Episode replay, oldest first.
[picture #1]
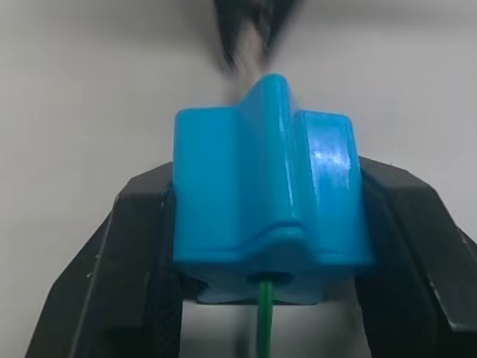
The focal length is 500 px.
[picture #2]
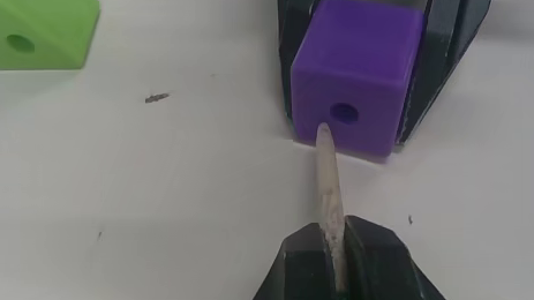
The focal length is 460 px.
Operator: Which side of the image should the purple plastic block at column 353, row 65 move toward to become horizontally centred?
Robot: Left.
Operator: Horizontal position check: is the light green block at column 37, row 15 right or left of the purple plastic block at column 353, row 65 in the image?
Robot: Left.
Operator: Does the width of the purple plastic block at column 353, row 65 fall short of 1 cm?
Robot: No.
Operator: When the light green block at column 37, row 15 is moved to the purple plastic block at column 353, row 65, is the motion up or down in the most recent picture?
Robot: Down.
